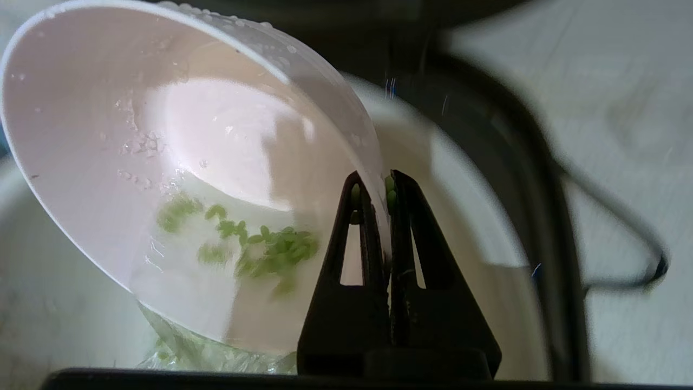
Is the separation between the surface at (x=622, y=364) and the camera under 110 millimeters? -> no
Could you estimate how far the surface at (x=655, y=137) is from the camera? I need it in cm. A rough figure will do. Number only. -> 32
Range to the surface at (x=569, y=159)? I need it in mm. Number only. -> 326
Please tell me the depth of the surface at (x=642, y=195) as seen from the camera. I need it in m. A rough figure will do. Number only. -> 0.31
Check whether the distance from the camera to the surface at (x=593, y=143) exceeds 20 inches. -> no
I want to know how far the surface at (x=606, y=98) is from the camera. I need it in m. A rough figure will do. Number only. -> 0.34
